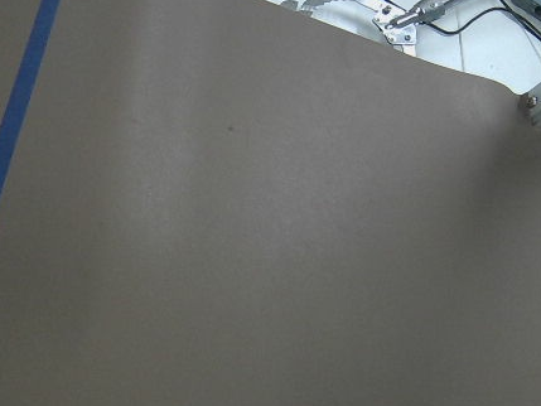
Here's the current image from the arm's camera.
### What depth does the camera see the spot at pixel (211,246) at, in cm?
32.6

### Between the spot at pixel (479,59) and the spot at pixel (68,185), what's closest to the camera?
spot at pixel (68,185)

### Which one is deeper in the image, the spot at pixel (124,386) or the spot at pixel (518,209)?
spot at pixel (518,209)

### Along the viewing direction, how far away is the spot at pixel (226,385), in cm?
29.5

